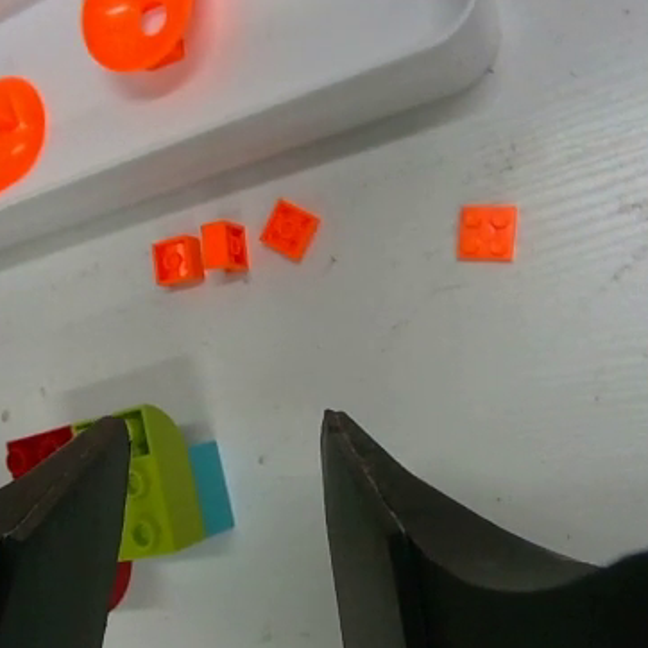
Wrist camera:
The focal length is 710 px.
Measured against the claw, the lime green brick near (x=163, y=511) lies left.
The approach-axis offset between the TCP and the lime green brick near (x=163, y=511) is 19 millimeters.
